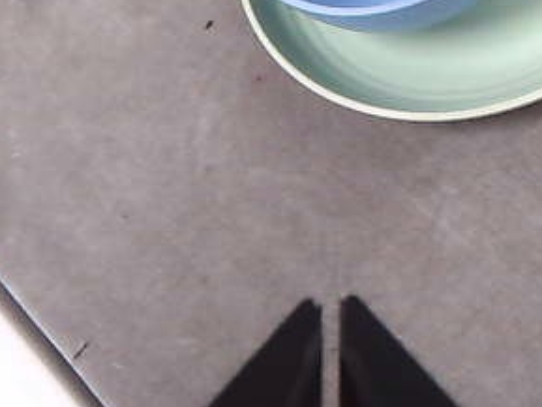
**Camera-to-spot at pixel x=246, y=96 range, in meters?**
Approx. 0.380m

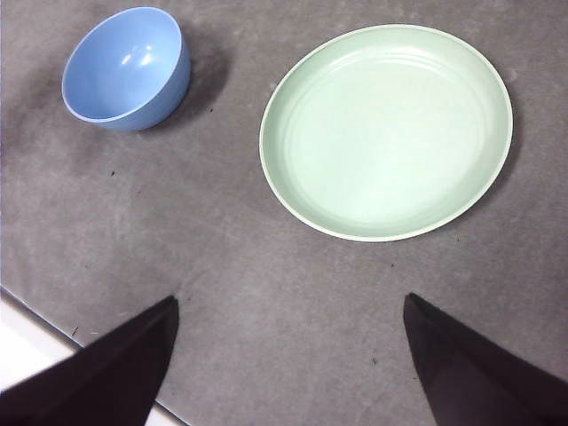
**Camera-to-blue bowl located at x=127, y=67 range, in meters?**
Approx. 0.447m

